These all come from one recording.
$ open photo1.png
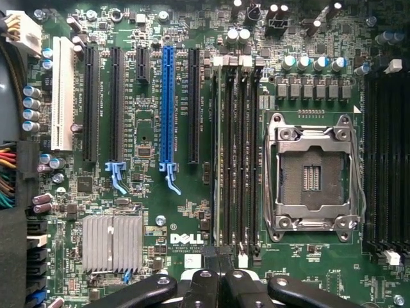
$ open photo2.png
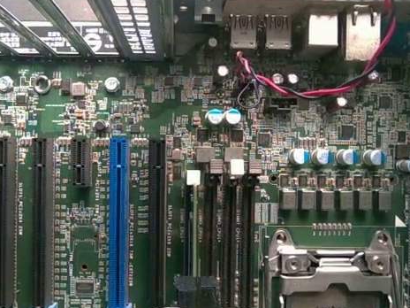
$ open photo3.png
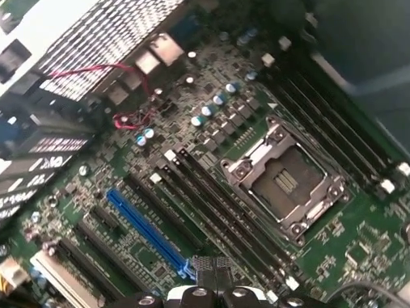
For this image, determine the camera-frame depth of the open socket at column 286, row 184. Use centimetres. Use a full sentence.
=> From where the picture was taken, the open socket at column 286, row 184 is about 28.3 centimeters away.
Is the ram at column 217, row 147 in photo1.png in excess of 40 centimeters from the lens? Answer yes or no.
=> No
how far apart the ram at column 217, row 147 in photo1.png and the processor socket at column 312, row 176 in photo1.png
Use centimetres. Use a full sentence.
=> Measured point to point, the ram at column 217, row 147 in photo1.png and the processor socket at column 312, row 176 in photo1.png are 8.1 centimeters apart.
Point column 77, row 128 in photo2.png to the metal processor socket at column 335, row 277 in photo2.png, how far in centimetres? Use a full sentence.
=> Point column 77, row 128 in photo2.png and the metal processor socket at column 335, row 277 in photo2.png are 16.0 centimeters apart.
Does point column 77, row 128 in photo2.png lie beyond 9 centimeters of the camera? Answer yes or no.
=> Yes
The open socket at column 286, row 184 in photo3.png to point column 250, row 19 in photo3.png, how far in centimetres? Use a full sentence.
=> The real-world distance between the open socket at column 286, row 184 in photo3.png and point column 250, row 19 in photo3.png is approximately 14.9 centimeters.
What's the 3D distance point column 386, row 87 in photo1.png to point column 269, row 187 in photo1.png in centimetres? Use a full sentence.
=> Point column 269, row 187 in photo1.png lies at a distance from point column 386, row 87 in photo1.png of about 12.6 centimeters.
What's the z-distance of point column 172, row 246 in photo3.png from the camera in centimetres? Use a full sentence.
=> From the lens, point column 172, row 246 in photo3.png is about 28.1 centimeters away.
